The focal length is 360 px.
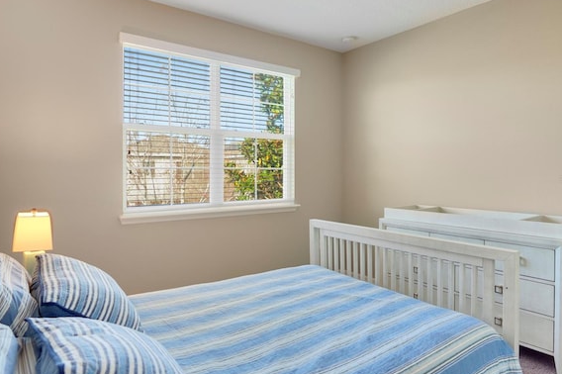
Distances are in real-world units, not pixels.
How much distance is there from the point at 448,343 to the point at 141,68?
106 inches

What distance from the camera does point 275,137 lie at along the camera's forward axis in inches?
140

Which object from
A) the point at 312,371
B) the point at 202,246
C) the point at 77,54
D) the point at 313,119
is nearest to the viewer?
the point at 312,371

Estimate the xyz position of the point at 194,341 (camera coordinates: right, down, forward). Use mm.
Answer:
(-326, 581, 1368)

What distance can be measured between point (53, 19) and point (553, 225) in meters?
3.44

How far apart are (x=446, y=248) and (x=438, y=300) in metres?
0.26

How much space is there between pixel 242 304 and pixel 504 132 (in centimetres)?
238

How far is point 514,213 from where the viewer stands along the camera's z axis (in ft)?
8.89

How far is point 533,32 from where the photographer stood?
260 centimetres

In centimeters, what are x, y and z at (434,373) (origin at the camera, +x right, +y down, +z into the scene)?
(51, 61, 121)

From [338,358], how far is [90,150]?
2.23 metres

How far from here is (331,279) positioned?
210cm

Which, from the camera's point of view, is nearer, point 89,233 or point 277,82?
point 89,233

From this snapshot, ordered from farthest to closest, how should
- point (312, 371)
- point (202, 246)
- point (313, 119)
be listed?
point (313, 119) → point (202, 246) → point (312, 371)

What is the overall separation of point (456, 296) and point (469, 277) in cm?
24

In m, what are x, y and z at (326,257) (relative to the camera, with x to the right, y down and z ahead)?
(0.31, 0.49, 2.50)

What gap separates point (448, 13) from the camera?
119 inches

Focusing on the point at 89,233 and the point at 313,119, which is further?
the point at 313,119

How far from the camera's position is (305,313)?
5.28 ft

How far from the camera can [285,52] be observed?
11.7ft

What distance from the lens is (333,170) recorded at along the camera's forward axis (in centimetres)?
400

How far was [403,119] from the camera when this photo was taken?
3.48m
